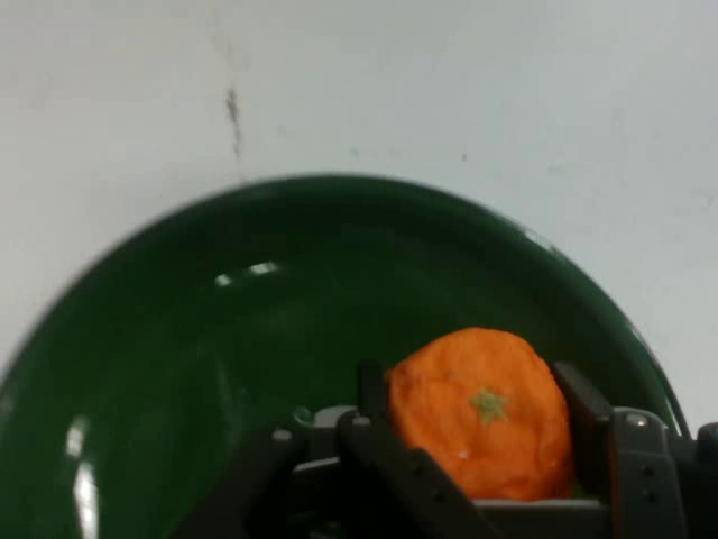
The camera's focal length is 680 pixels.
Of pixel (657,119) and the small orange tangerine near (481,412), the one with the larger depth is pixel (657,119).
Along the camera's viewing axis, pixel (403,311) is 259 millimetres out.
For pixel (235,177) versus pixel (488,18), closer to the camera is pixel (235,177).
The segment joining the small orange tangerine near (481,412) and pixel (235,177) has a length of 177 millimetres.
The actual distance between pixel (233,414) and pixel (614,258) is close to 161 millimetres.
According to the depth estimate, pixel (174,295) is 248 millimetres from the camera.
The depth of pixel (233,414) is 241 millimetres.
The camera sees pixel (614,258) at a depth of 275 millimetres.
